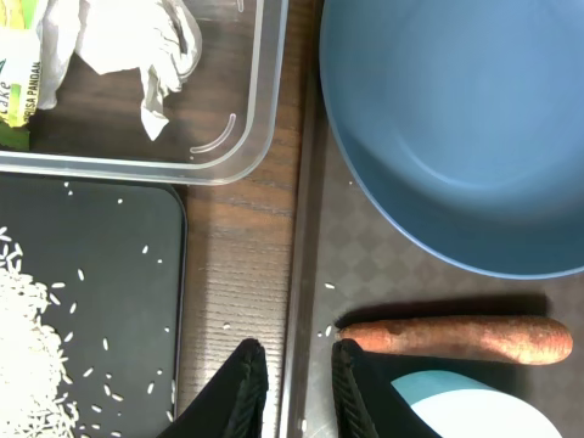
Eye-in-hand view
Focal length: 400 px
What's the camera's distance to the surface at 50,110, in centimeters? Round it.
~21 centimeters

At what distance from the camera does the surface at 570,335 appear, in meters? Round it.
~0.22 meters

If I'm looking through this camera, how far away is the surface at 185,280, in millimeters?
~221 millimeters

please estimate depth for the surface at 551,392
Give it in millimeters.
~242 millimeters

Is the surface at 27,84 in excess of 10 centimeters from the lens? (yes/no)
yes

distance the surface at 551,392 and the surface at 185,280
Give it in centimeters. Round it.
~23 centimeters

